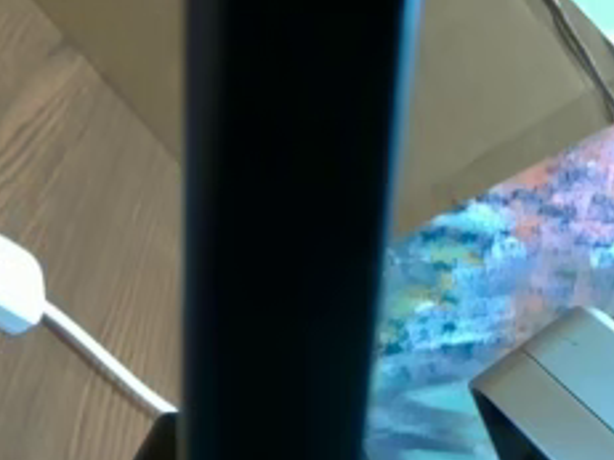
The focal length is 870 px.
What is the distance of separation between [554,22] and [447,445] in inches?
25.87

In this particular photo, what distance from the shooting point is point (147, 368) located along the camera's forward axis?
0.752 meters

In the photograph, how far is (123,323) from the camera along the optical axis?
2.461 ft

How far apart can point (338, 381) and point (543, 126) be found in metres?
0.979

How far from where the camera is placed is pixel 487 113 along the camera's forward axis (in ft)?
3.210

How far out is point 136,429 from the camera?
2.292ft

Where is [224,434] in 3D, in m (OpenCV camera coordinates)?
(-0.005, 0.013, 0.055)

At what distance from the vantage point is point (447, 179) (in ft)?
3.369

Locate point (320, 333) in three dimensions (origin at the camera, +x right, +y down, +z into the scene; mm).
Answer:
(1, 6, 53)

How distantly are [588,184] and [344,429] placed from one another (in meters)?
1.057

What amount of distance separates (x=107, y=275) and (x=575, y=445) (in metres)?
0.668

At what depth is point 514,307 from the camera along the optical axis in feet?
3.825

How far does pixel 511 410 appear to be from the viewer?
0.458ft

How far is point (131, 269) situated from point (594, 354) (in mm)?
698

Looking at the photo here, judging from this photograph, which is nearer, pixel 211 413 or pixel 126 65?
pixel 211 413

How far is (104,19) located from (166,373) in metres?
0.387

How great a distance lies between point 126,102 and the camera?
0.957 metres

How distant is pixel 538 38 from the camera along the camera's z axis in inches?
36.52

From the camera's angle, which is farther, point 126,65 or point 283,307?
point 126,65

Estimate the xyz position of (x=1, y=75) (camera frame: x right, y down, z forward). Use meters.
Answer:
(-0.283, -0.142, 0.764)
